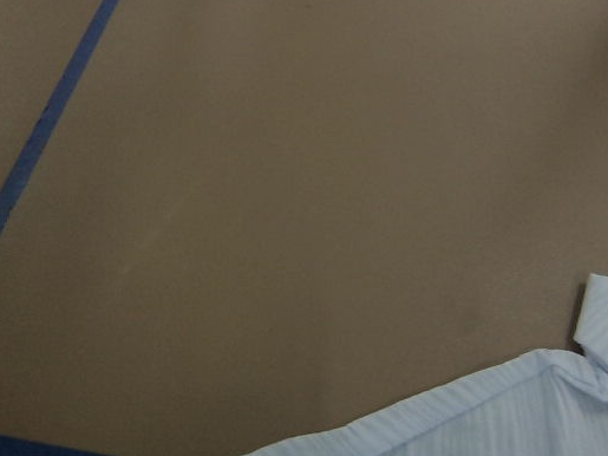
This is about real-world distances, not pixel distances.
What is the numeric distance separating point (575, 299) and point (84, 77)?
28.2 cm

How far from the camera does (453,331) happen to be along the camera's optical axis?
250 millimetres

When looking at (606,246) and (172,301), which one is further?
(606,246)

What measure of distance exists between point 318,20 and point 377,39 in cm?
3.9

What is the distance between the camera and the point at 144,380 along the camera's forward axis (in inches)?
8.83

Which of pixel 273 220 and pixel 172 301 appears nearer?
pixel 172 301

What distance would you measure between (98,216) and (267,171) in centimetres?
8.6

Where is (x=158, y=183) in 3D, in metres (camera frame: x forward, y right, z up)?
(0.275, -0.073, 0.022)

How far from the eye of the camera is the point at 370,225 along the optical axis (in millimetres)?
275

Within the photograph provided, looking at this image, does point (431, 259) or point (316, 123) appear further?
point (316, 123)

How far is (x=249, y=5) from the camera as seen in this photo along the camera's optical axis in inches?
13.78

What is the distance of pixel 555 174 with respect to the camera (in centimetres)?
30.4

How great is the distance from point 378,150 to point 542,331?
0.401ft

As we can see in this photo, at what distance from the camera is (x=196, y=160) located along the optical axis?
285 mm

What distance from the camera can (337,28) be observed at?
347mm

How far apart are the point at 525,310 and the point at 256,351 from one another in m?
0.128

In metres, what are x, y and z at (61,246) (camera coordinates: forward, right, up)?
(0.252, -0.112, -0.008)

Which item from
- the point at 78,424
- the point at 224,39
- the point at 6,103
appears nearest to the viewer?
the point at 78,424

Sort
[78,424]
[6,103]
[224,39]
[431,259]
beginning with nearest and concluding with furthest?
[78,424] < [431,259] < [6,103] < [224,39]

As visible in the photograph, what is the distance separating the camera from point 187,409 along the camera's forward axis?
0.722 feet

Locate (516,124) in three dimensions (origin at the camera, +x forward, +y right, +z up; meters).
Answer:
(0.320, 0.123, 0.060)

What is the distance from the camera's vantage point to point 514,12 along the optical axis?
1.225 ft

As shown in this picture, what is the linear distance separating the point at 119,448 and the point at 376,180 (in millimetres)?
174
